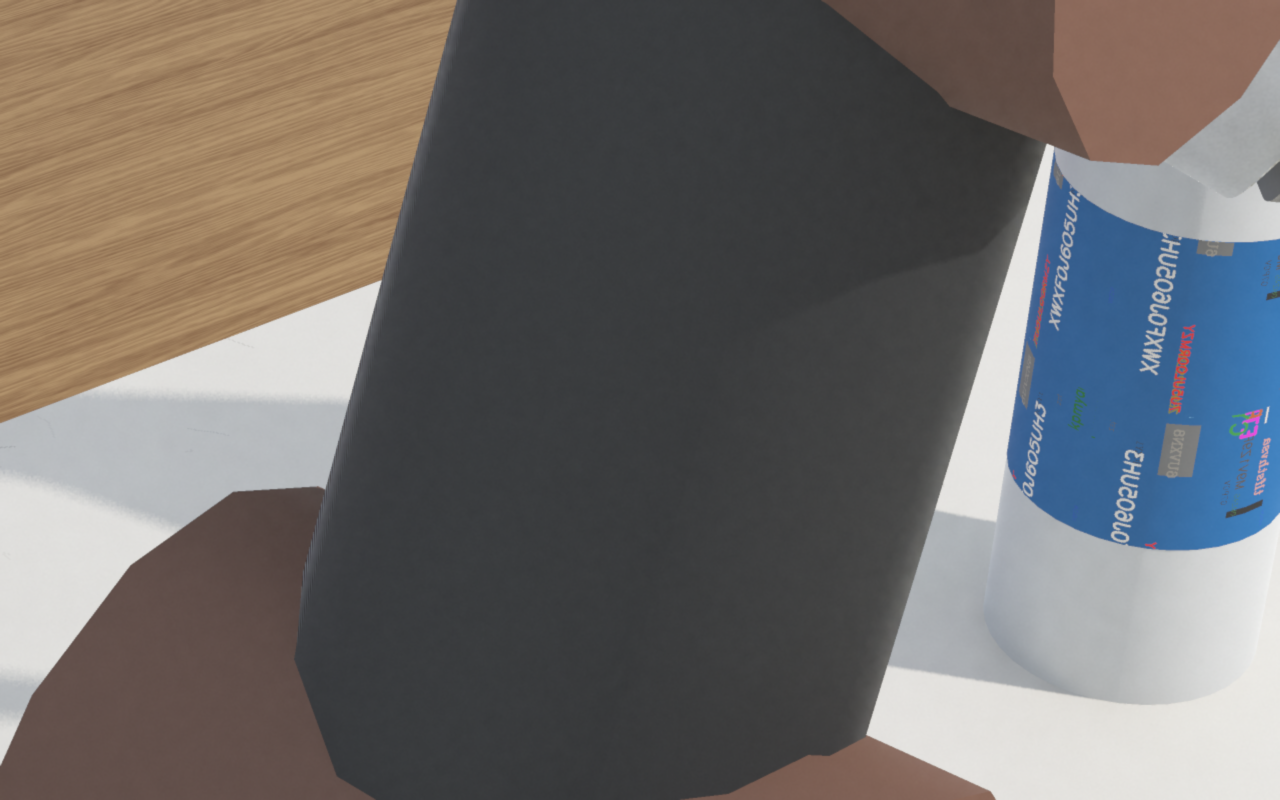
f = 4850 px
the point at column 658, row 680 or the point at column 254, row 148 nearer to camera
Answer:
the point at column 658, row 680
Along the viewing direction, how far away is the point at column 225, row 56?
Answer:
109.3 in
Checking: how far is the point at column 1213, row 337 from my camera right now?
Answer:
38.6 in
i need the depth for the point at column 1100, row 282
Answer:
38.7 in
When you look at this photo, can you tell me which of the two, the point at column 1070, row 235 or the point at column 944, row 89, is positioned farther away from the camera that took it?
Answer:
the point at column 1070, row 235
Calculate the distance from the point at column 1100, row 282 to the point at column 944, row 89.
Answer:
16.5 in
